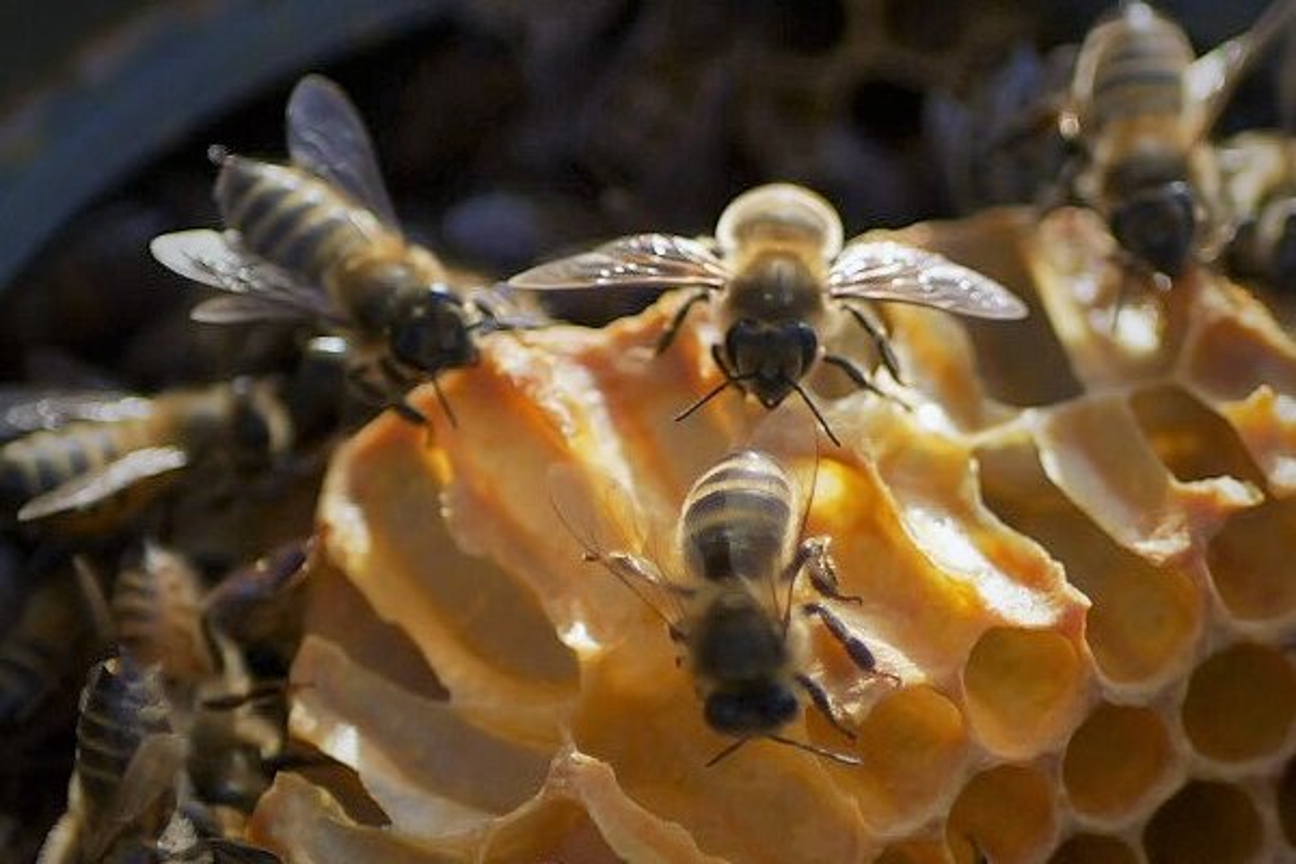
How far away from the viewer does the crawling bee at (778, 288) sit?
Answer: The camera is 134 mm from the crawling bee at (778, 288).
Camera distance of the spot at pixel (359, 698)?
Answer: 134 mm from the camera.
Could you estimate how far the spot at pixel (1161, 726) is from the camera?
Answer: 132 mm.
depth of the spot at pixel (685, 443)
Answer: Its depth is about 134 mm.
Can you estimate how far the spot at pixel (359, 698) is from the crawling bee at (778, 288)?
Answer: About 23 mm, straight-line.
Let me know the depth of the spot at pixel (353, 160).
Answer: 151 mm from the camera.
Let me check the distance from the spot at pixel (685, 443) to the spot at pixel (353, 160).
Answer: Best guess: 26 mm.
